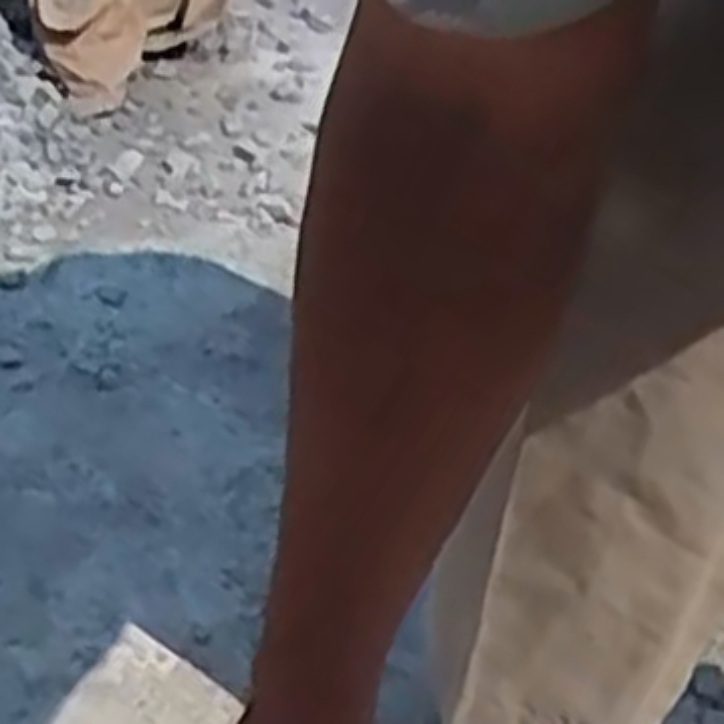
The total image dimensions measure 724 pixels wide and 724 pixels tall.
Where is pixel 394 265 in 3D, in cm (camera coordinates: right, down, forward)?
(1.0, -2.9, 38.8)

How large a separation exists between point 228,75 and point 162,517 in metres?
0.675

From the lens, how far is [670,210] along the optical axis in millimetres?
496

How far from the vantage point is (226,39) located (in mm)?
1511

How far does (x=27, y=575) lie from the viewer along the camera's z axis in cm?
91.1

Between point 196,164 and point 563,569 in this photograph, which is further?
point 196,164

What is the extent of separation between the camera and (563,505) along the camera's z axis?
24.90 inches

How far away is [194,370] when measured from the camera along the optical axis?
1.093 meters

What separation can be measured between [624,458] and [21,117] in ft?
2.896

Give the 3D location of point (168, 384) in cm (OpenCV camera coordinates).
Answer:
(-16.3, 1.9, 107.7)

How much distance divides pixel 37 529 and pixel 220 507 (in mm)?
141

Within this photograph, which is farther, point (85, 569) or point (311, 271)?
point (85, 569)

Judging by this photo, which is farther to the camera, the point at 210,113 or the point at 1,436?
the point at 210,113

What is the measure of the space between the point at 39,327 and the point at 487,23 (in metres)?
0.816

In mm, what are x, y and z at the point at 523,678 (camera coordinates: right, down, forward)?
(87, 172, 724)

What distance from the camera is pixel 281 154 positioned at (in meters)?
1.360

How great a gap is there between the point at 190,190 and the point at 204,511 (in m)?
0.420

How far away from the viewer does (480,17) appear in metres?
0.352

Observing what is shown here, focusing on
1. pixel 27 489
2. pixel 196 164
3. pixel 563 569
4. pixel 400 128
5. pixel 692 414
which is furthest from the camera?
pixel 196 164

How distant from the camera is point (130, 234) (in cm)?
121.5

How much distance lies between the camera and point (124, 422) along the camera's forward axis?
1.039m

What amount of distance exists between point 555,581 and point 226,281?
601 millimetres

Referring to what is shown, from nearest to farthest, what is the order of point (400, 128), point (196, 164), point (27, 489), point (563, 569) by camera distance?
point (400, 128), point (563, 569), point (27, 489), point (196, 164)
